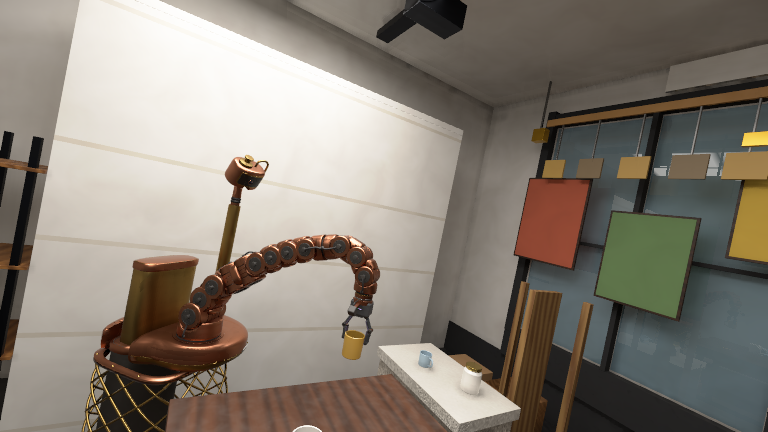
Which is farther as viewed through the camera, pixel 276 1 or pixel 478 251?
pixel 478 251

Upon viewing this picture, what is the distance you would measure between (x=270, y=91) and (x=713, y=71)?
3.029 m

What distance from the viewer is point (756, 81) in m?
2.013

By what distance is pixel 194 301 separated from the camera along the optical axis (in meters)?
1.201

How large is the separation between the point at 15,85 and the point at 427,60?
301.4 centimetres

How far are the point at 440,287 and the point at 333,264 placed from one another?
1.872 m

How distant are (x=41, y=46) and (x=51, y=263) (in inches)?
54.85

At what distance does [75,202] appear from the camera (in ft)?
5.298

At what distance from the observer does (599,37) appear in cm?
229.1

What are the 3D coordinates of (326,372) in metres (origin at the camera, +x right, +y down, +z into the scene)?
(-0.447, 1.217, 2.451)

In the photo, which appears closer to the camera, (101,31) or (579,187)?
(101,31)

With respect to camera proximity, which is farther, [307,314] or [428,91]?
[428,91]

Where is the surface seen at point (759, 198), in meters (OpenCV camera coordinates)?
(2.160, -0.101, 1.812)

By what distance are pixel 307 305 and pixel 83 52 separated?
1893mm

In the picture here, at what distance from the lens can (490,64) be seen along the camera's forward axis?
2955mm

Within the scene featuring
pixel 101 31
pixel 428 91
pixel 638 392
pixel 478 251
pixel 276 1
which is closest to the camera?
pixel 101 31

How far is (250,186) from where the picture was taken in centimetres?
142.4

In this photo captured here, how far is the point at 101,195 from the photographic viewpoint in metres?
1.663

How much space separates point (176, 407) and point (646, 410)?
286.7 centimetres

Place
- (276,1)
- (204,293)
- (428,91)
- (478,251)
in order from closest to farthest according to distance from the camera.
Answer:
(204,293) → (276,1) → (428,91) → (478,251)

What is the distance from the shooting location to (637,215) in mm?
2294

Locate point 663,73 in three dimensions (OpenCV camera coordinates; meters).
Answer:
(2.218, -1.131, 2.500)

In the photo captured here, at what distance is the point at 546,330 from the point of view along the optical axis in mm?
1920
